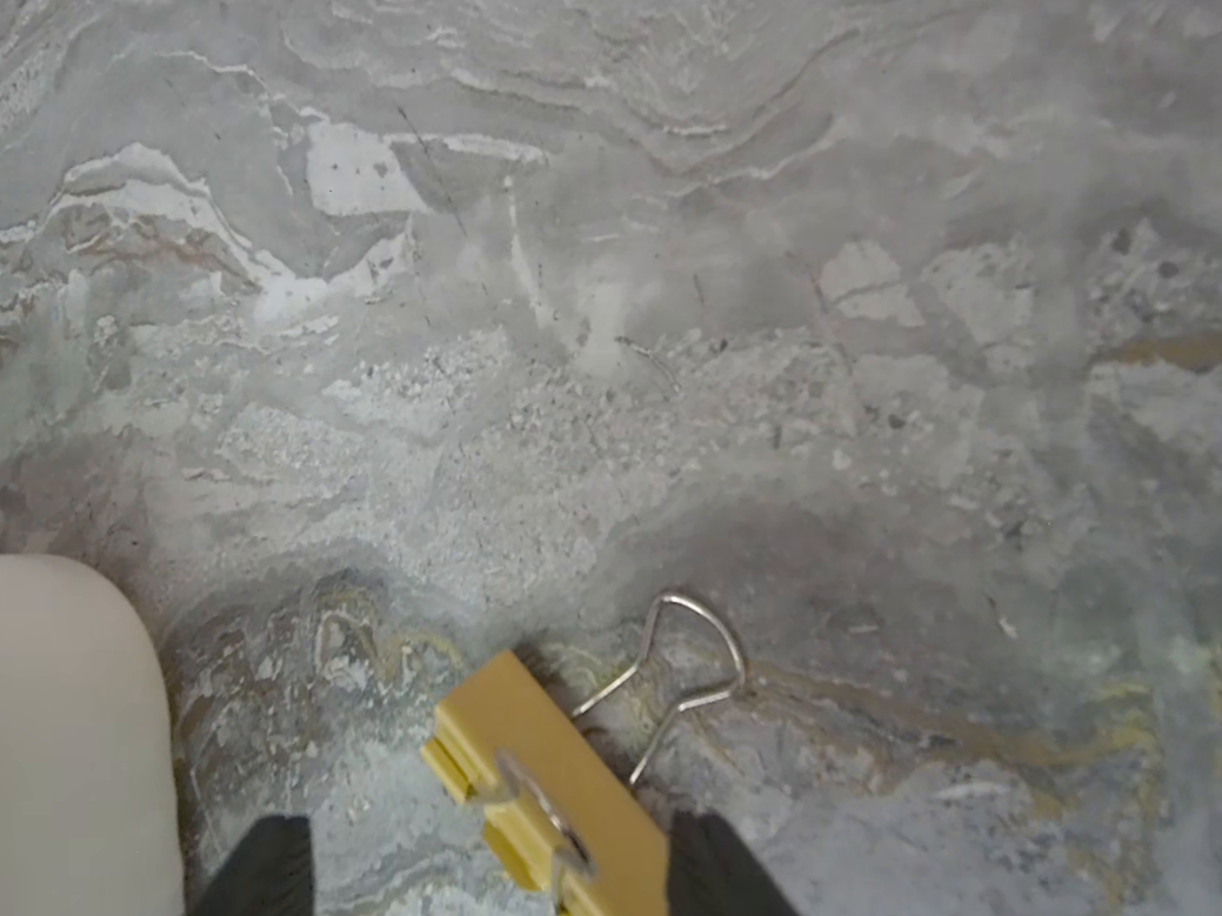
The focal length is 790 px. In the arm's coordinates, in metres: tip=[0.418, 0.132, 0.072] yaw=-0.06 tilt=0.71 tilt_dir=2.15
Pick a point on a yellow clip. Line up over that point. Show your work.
Yellow clip: pixel (576, 838)
Going straight down, the gripper lands at: (644, 723)
Gap right in the picture: about -0.006 m
Gap up in the picture: about -0.013 m
Picture right, in the arm's axes = (cos(yaw), sin(yaw)) = (cos(-0.06), sin(-0.06)) = (0.998, -0.060)
Picture up, in the arm's axes = (-sin(yaw), cos(yaw)) = (0.060, 0.998)
Move = gap right * picture right + gap up * picture up = -0.006 * (0.998, -0.060) + (-0.013) * (0.060, 0.998) = (-0.007, -0.013) m
Goal = tip + move = (0.418, 0.132) + (-0.007, -0.013) = (0.411, 0.119) m
Length of the move = sqrt((-0.007)^2 + (-0.013)^2) = 0.015 m
Already lined up (within 0.02 m)? 0.015 < 0.02, so yes
